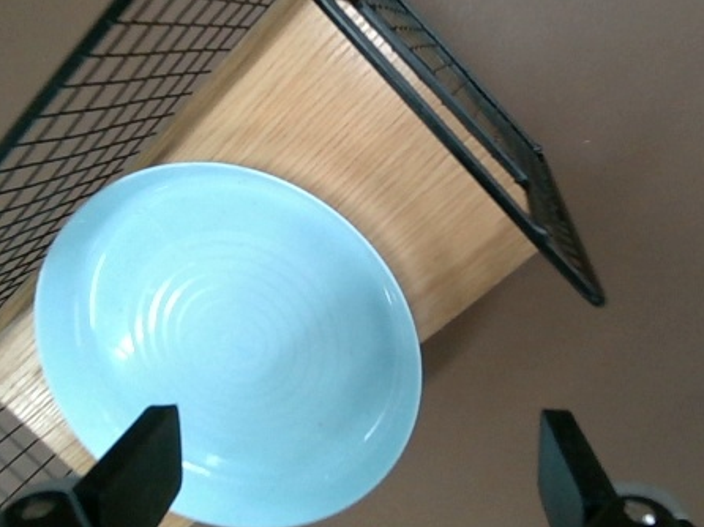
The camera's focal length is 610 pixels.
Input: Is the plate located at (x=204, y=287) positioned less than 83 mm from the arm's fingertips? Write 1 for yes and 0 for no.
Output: 0
